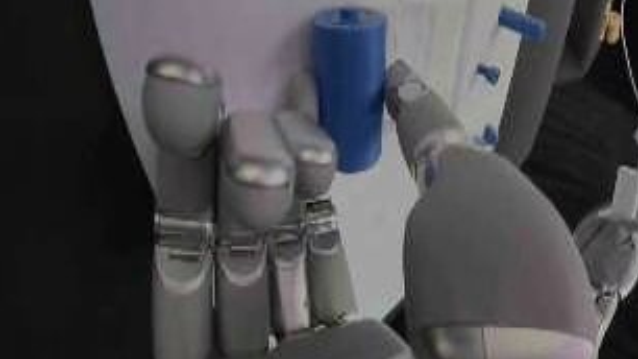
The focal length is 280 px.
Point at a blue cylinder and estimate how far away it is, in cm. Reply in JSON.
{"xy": [349, 44], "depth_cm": 10.3}
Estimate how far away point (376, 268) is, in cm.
26.4
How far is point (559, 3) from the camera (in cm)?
39.6
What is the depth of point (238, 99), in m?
0.112
